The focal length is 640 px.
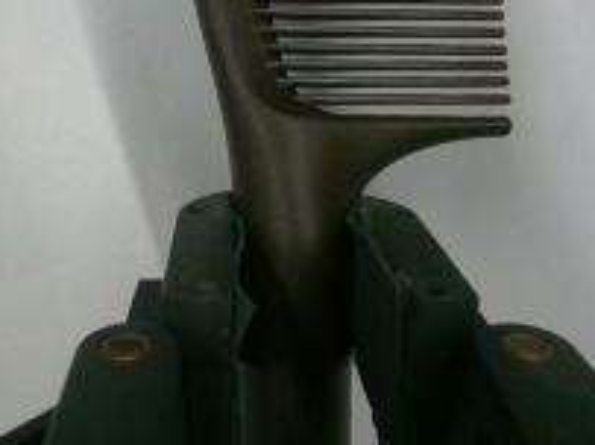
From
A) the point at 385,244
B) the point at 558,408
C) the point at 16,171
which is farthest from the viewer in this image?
the point at 16,171

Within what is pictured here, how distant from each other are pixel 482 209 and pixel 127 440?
0.357ft

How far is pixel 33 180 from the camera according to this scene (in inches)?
5.49

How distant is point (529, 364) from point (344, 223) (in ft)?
0.12

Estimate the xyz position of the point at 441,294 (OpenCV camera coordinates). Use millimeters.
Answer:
(17, 8, 77)

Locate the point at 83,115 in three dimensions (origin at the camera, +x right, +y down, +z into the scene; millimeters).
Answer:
(-49, -25, 142)

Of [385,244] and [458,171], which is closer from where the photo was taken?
[385,244]

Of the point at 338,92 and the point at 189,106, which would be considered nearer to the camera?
the point at 338,92

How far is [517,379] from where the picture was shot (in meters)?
0.07

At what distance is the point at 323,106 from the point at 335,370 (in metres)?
0.04

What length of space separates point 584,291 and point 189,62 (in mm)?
102

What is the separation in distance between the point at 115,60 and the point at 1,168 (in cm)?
3.6

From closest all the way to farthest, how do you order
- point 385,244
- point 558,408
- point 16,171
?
point 558,408, point 385,244, point 16,171

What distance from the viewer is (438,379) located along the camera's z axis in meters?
0.08

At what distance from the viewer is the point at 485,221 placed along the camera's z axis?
0.15 m

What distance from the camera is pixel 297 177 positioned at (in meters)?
0.09

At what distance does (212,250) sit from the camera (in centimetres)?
8.5

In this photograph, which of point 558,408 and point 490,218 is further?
point 490,218

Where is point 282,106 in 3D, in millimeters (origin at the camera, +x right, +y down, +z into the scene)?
(-2, -17, 94)

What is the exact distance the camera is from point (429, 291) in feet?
0.25

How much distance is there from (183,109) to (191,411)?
3.36 inches

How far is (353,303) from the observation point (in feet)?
0.32

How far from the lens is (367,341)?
8.8 cm
